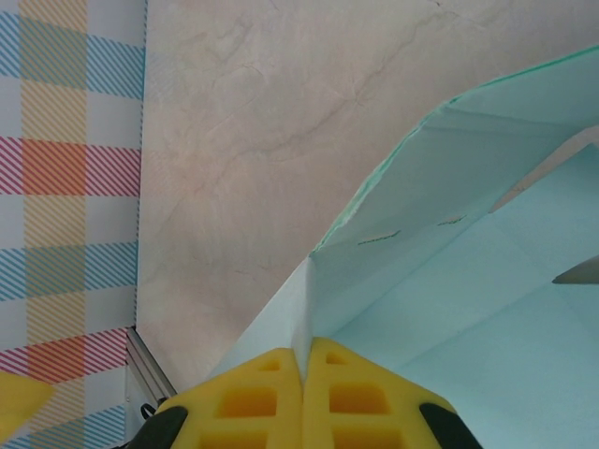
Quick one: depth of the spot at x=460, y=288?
About 7.1 inches.

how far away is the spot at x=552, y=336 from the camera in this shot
About 6.1 inches.

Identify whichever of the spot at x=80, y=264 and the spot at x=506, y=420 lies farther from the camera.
The spot at x=80, y=264.

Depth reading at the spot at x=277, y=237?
About 12.6 inches.

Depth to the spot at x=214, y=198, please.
About 16.1 inches.

